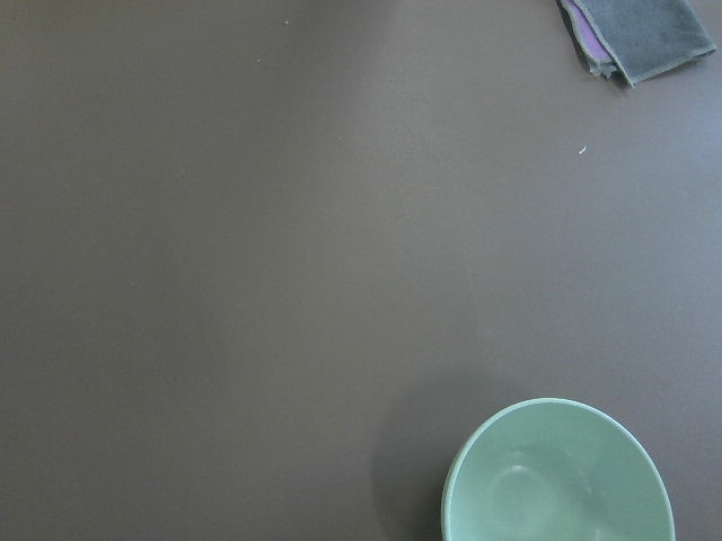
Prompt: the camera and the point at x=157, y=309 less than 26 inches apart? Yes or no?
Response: yes

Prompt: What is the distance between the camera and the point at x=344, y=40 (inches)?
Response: 17.0 inches

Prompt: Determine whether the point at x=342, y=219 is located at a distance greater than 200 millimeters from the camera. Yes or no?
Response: yes

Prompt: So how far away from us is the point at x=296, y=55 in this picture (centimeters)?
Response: 42.1 centimeters

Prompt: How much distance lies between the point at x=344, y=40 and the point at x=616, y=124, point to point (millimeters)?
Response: 241 millimeters

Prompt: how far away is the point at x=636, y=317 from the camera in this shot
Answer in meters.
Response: 0.395 meters

